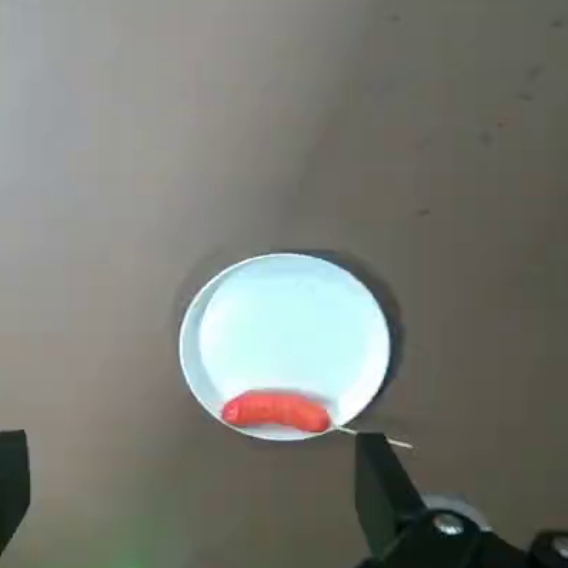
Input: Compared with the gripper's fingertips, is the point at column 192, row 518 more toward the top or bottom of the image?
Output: Bottom.
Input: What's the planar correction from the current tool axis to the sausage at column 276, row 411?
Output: Right: 5.2 cm and down: 13.5 cm.
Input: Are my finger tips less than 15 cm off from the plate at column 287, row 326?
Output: No.
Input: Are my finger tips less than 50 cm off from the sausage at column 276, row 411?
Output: Yes.
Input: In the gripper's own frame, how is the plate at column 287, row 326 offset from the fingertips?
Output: Right: 6.2 cm, down: 5.8 cm and forward: 33.6 cm.
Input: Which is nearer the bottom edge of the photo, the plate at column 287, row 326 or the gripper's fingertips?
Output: The gripper's fingertips.
